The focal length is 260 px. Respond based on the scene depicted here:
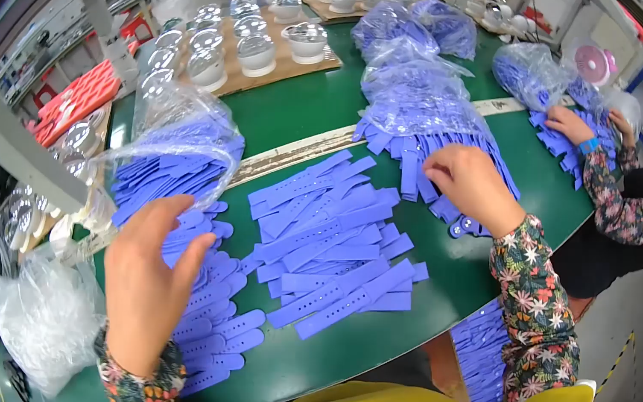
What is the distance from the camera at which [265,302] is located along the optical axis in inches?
12.02

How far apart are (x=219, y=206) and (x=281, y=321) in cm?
18.0

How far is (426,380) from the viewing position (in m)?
0.37

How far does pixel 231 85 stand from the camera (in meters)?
0.48

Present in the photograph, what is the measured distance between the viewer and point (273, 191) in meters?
0.36

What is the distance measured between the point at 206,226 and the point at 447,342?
20.79 inches

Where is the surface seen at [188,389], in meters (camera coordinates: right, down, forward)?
(-0.179, 0.237, 0.243)

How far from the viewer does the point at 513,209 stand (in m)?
0.22

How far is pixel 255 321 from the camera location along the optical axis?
289mm

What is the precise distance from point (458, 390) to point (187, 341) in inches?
23.07

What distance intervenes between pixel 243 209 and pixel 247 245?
0.05 meters

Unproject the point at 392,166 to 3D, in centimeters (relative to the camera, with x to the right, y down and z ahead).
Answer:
(10.8, -5.4, 39.3)

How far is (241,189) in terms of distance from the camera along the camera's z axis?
37.7cm

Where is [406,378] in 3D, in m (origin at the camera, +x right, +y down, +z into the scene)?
(0.146, 0.306, 0.361)

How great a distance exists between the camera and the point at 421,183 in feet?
1.17

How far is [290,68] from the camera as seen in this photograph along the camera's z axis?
49.0 centimetres

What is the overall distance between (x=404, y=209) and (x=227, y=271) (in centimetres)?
30.4
